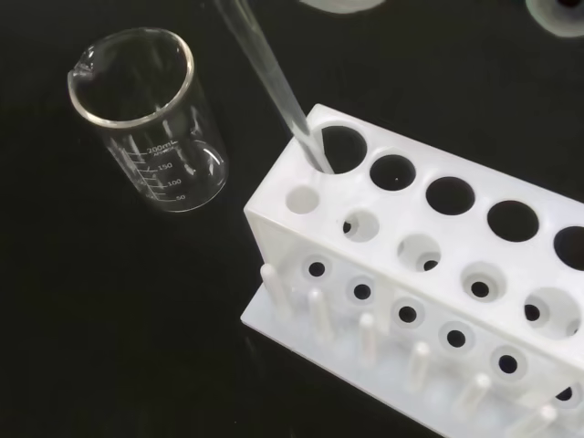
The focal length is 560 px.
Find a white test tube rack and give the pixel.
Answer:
(438,264)

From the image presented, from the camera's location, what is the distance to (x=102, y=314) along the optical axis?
34.7cm

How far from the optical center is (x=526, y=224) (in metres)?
0.26

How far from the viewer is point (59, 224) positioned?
38.2cm

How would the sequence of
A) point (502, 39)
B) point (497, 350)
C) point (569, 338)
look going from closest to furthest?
point (569, 338) → point (497, 350) → point (502, 39)

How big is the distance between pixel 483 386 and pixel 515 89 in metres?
0.23

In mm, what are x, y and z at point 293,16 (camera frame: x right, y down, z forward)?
(-1, -164, 451)

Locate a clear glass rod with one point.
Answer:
(273, 86)

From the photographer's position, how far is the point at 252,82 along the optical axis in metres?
0.42

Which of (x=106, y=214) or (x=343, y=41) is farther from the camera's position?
(x=343, y=41)

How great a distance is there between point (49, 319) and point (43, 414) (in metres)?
0.06

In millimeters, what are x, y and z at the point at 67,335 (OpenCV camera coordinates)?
(-139, 71, 343)

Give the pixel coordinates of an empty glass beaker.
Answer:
[147, 114]

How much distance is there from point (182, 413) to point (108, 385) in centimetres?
4.9

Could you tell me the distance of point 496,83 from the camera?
39.5cm

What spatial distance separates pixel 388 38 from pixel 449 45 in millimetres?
46

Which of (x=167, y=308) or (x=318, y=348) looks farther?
(x=167, y=308)

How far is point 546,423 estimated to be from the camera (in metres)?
0.23

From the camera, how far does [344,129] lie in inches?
11.33

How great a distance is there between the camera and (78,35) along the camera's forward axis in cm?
47.0
